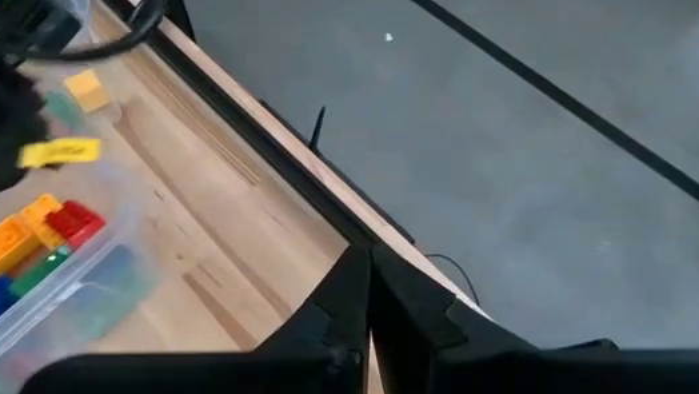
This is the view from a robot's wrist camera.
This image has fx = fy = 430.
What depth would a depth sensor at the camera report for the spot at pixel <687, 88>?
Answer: 1.83 m
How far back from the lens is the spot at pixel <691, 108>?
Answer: 1.78 m
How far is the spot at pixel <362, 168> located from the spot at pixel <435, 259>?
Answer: 0.38 m
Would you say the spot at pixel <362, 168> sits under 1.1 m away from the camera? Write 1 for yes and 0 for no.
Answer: 0
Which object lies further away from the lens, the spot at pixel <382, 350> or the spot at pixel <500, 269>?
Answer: The spot at pixel <500, 269>
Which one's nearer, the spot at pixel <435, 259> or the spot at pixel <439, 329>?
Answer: The spot at pixel <439, 329>
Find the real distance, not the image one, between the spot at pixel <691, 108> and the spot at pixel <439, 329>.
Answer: 2.22 m
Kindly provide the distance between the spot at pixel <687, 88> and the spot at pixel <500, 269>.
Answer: 1.23 m
